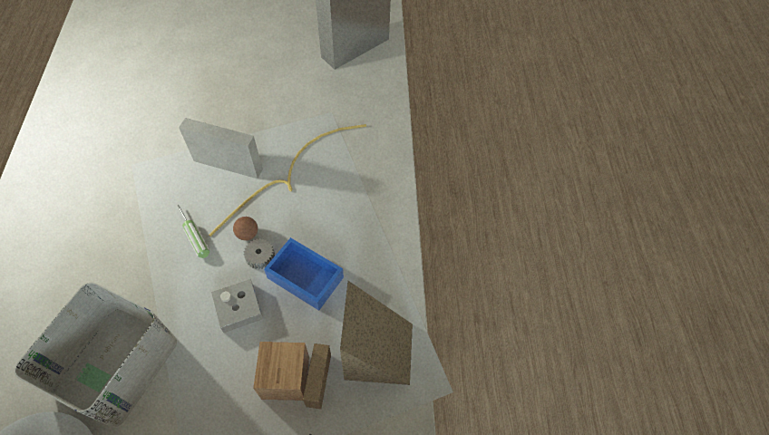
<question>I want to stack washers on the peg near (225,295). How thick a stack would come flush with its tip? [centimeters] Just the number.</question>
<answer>0.6</answer>
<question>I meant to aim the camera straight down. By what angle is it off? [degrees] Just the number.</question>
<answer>31</answer>
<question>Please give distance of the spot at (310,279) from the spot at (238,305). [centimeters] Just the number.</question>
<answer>12.5</answer>
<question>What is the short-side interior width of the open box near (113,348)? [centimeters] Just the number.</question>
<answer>12.6</answer>
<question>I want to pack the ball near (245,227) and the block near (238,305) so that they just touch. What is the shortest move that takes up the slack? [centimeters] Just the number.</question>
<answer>7.9</answer>
